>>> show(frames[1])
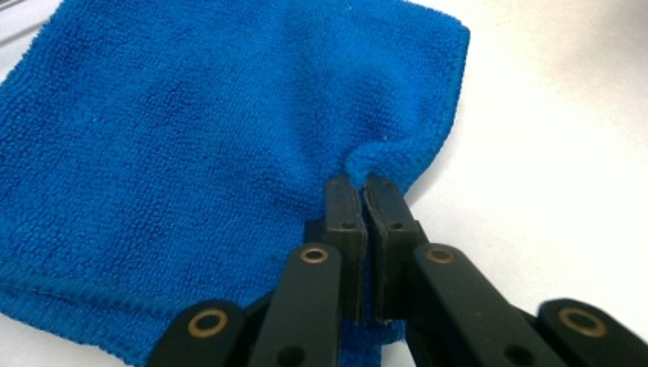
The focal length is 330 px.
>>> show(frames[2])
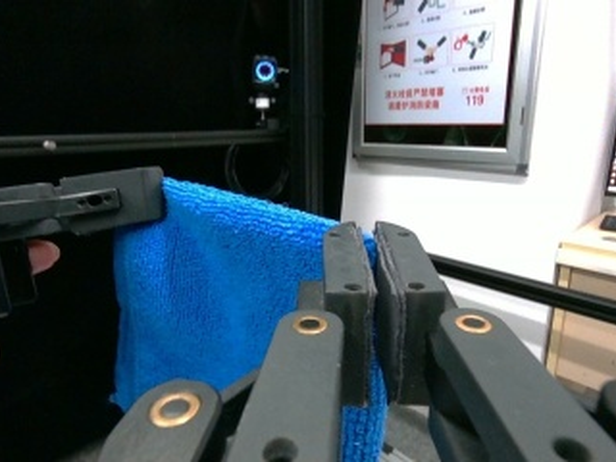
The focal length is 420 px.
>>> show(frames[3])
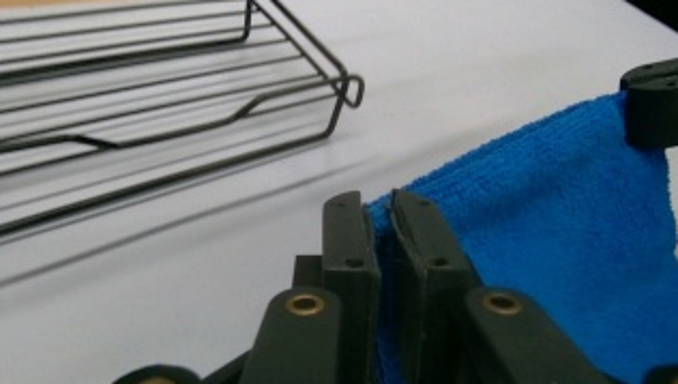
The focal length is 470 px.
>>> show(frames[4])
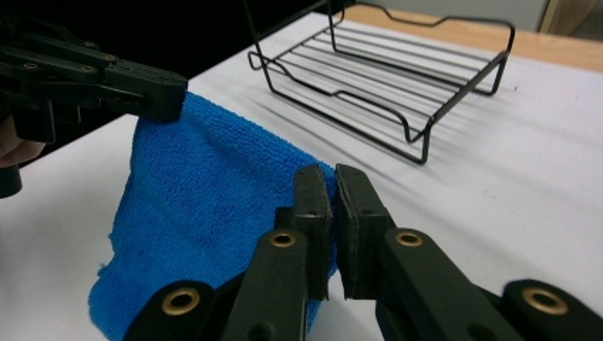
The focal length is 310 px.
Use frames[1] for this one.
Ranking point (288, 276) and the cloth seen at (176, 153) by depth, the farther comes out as the cloth seen at (176, 153).
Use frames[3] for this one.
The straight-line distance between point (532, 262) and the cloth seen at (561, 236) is 1.5 centimeters.
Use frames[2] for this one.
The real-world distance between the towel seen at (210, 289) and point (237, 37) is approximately 123.0 centimeters.
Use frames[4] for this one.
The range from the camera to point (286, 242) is 6.8 centimeters.
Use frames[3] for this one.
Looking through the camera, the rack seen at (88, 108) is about 25.2 centimeters away.
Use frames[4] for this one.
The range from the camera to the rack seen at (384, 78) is 33.0 centimeters.
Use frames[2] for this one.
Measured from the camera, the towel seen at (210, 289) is 18.2 centimeters away.
